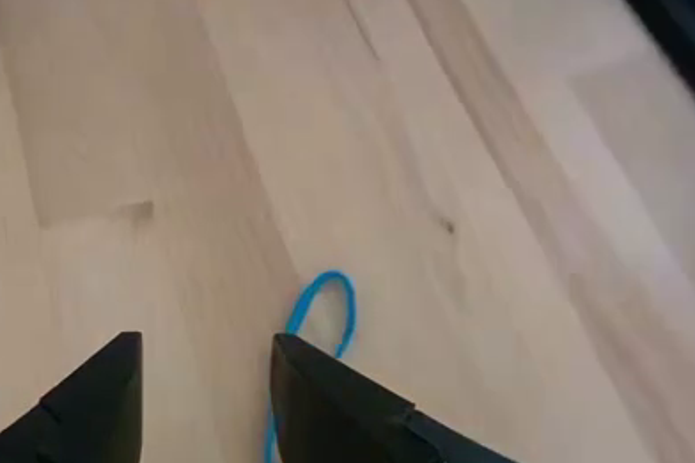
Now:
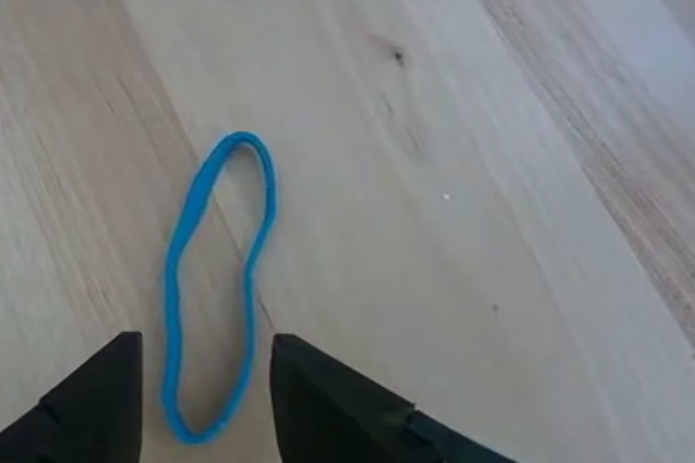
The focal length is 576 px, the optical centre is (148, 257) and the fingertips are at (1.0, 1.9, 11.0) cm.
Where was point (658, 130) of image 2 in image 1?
[641, 306]
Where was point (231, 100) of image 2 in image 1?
[329, 245]
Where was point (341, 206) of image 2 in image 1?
[402, 333]
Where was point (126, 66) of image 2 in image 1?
[255, 213]
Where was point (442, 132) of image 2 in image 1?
[479, 287]
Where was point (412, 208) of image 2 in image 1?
[454, 340]
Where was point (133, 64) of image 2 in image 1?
[260, 212]
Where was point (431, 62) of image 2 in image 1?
[474, 235]
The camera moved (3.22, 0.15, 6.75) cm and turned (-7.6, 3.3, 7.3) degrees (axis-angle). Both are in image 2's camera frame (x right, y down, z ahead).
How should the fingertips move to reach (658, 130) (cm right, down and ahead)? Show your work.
Match in image 1: (641, 306)
Lens distortion: small
With the camera's turn undone = (641, 306) rotated by (7.6, -3.3, -7.3) degrees = (586, 171)
Parallax in x = 586 − 658 = -72 px
Pixels from centre = 586 − 148 = 438 px
Depth = (focal length × move right − pixels from centre × move ahead) / parallax = (576 × 3.22 − 438 × 6.75) / (-72) = (1854.72 − 2956.5) / (-72) = -1101.78 / (-72) = 15.3 cm
Right of the camera ≈ 13.7 cm
Down from the camera ≈ -3.4 cm
From the fingertips = (right, down, depth) − fingertips = (13.7, -3.4, 15.3) − (1.0, 1.9, 11.0) = (12.7, -5.3, 4.3) cm
Between the fingers? no
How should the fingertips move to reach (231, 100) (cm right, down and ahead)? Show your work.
Match in image 1: (329, 245)
Lens distortion: small
With the camera's turn undone = (329, 245) rotated by (7.6, -3.3, -7.3) degrees = (288, 148)
Parallax in x = 288 − 231 = 57 px
Pixels from centre = 288 − 148 = 140 px
Depth = (focal length × move right − pixels from centre × move ahead) / parallax = (576 × 3.22 − 140 × 6.75) / 57 = (1854.72 − 945) / 57 = 909.72 / 57 = 16.0 cm
Right of the camera = (x − centre x) × depth / focal length = (231 − 148) × 16.0 / 576 = 2.3 cm
Down from the camera = (y − centre y) × depth / focal length = (100 − 257) × 16.0 / 576 = -4.4 cm
From the fingertips = (right, down, depth) − fingertips = (2.3, -4.4, 16.0) − (1.0, 1.9, 11.0) = (1.3, -6.3, 5.0) cm
Between the fingers? no
